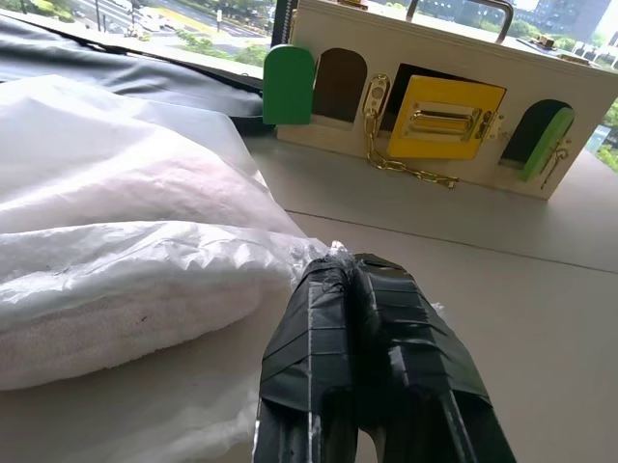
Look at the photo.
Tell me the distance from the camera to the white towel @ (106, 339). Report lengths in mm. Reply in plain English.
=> About 103 mm.
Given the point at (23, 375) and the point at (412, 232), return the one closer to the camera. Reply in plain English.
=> The point at (23, 375) sits closer.
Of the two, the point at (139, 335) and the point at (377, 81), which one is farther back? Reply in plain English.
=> The point at (377, 81) is the more distant one.
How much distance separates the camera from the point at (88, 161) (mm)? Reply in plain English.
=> It's roughly 158 mm from the lens.
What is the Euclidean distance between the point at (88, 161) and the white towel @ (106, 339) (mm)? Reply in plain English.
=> Close to 88 mm.
